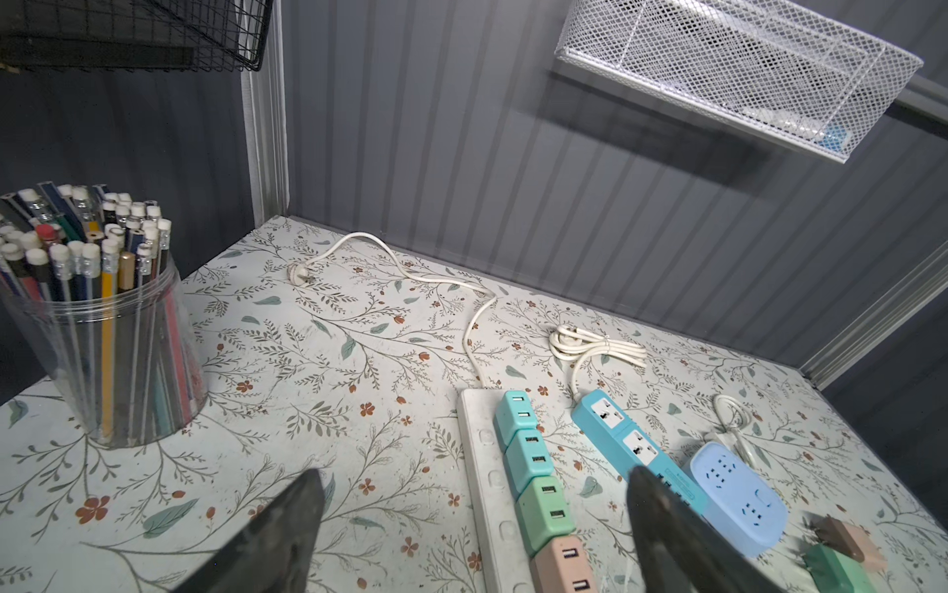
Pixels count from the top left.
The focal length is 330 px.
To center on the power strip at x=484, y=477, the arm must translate right.
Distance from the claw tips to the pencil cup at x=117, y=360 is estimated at 29.9 centimetres.
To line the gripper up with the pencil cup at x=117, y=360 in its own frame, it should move 25.8 centimetres left and 5.9 centimetres down.
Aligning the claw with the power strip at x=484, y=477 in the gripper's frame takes 1.2 centimetres right and 19.8 centimetres down.
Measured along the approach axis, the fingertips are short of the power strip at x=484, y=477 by 15.0 centimetres.
